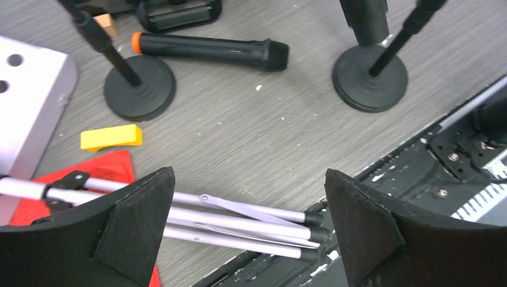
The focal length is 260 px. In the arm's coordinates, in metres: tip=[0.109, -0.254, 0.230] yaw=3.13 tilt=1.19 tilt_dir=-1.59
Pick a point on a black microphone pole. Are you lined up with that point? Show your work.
Black microphone pole: pixel (370, 75)
Spot straight below the gripper: (247, 204)
Offset right in the image ≈ 0.184 m
Offset up in the image ≈ 0.192 m
Image right, in the arm's axes = (cos(yaw), sin(yaw)) = (cos(3.13), sin(3.13)) = (-1.000, 0.012)
Image up, in the arm's axes = (-sin(yaw), cos(yaw)) = (-0.012, -1.000)
Move = offset right × image right + offset up × image up = 0.184 × (-1.000, 0.012) + 0.192 × (-0.012, -1.000) = (-0.186, -0.190) m
New position = tip + move = (0.109, -0.254) + (-0.186, -0.190) = (-0.077, -0.444) m
Distance to move = √((-0.186)² + (-0.190)²) = 0.266 m
Lined up (within 0.02 m)? 0.266 ≥ 0.02, so no
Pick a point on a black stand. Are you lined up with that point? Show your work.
Black stand: pixel (140, 86)
Spot straight below the gripper: (247, 204)
Offset right in the image ≈ -0.162 m
Offset up in the image ≈ 0.172 m
Image right, in the arm's axes = (cos(yaw), sin(yaw)) = (cos(3.13), sin(3.13)) = (-1.000, 0.012)
Image up, in the arm's axes = (-sin(yaw), cos(yaw)) = (-0.012, -1.000)
Move = offset right × image right + offset up × image up = -0.162 × (-1.000, 0.012) + 0.172 × (-0.012, -1.000) = (0.160, -0.174) m
New position = tip + move = (0.109, -0.254) + (0.160, -0.174) = (0.269, -0.428) m
Distance to move = √(0.160² + (-0.174)²) = 0.236 m
Lined up (within 0.02 m)? 0.236 ≥ 0.02, so no
